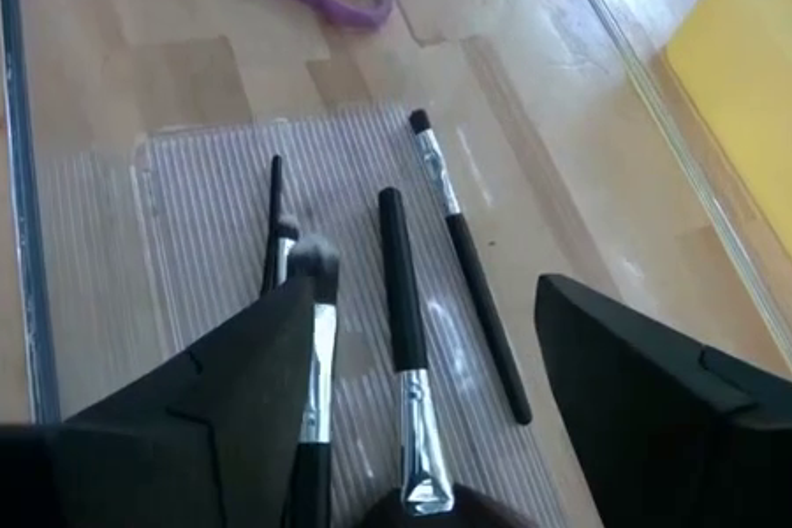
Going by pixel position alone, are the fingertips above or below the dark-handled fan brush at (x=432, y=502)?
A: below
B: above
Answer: B: above
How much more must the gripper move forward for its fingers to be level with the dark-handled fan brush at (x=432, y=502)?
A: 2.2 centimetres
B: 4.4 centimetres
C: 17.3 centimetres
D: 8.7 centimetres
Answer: B: 4.4 centimetres
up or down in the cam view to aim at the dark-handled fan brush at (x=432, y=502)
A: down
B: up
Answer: A: down
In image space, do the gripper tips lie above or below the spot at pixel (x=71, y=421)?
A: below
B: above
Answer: B: above
